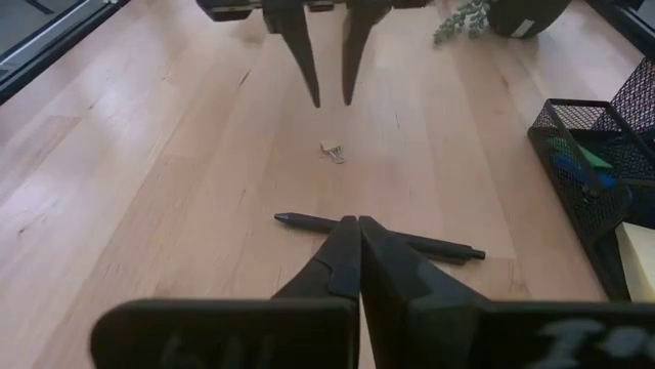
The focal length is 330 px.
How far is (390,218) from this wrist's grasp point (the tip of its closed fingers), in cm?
13.7

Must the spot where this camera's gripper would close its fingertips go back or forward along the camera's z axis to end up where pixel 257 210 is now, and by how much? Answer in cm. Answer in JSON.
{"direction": "forward", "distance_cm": 13.5}

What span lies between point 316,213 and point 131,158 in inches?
6.52

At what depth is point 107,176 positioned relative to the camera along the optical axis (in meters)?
0.264

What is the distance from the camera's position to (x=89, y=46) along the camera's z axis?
405 millimetres

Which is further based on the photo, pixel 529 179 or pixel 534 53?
pixel 534 53

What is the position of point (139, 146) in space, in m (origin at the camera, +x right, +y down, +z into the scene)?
(-0.163, -0.034, 0.288)

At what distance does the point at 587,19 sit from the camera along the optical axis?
18.50 inches

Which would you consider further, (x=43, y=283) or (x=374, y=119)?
(x=374, y=119)

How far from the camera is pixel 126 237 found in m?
0.227

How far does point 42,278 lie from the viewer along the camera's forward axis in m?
0.207

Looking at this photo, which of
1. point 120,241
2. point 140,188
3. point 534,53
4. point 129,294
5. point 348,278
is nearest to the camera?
point 348,278

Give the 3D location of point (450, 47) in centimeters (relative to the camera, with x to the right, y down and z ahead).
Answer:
(15.3, -17.0, 41.4)

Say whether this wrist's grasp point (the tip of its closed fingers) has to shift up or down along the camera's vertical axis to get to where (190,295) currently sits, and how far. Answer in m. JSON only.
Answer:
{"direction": "down", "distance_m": 0.048}

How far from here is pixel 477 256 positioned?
218mm

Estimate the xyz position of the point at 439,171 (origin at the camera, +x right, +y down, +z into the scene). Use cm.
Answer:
(9.1, -1.1, 27.4)

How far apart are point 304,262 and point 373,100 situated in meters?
0.190

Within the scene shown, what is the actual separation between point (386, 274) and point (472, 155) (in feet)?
0.811

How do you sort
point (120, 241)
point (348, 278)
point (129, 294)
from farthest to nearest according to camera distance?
point (120, 241) > point (129, 294) > point (348, 278)

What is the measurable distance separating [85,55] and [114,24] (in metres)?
0.086

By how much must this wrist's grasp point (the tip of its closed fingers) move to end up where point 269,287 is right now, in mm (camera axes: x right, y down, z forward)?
(-46, 44, 96)

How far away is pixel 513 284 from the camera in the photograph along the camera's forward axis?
8.24 inches

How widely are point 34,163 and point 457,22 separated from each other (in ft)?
1.607

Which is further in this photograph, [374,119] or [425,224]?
[374,119]

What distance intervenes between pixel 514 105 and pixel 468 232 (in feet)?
0.582

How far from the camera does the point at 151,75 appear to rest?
1.190 feet

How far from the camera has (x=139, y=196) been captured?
0.251 metres
